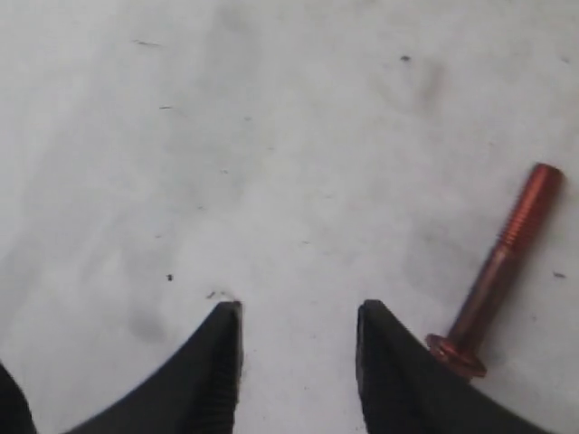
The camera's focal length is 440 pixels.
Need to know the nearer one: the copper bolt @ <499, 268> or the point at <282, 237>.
the copper bolt @ <499, 268>
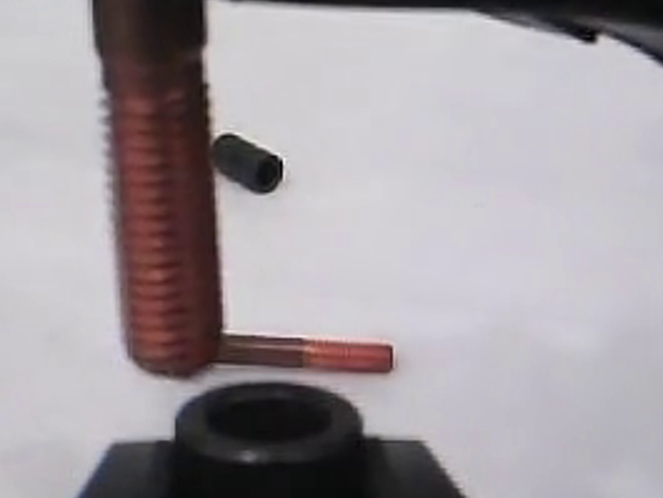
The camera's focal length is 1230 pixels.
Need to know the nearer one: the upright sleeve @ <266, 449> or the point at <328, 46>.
the upright sleeve @ <266, 449>
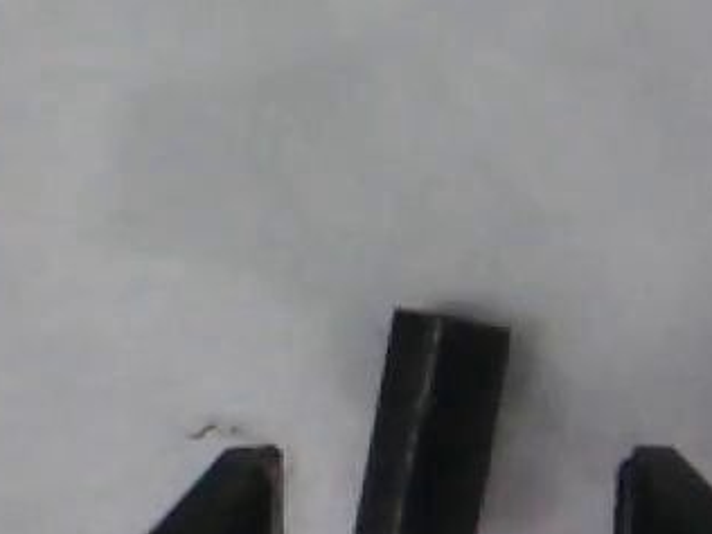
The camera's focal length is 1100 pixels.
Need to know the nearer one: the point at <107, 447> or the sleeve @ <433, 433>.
the sleeve @ <433, 433>
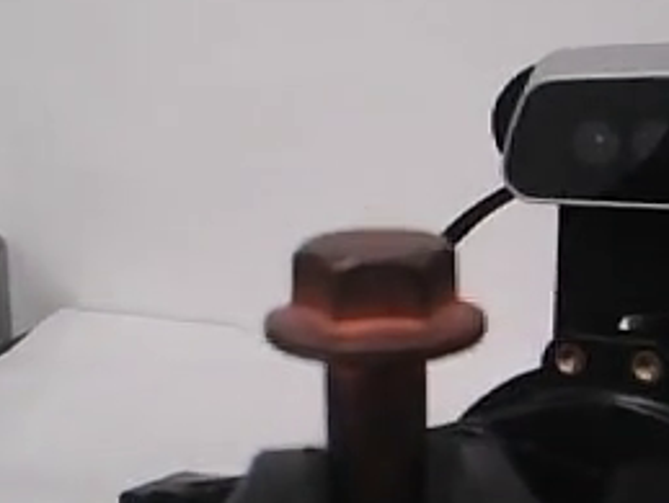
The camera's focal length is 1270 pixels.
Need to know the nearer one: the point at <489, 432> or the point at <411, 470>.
the point at <411, 470>
